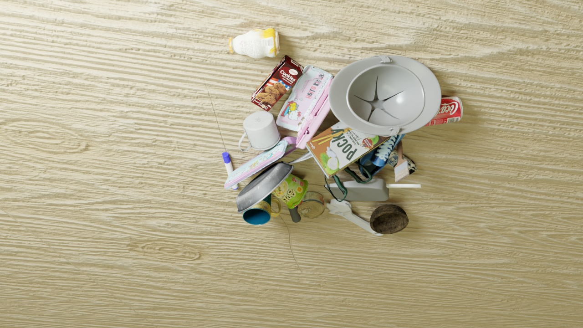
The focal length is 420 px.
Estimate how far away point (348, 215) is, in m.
1.37
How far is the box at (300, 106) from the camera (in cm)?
103.0
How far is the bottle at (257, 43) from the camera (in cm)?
91.4
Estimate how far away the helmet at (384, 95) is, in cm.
98.1
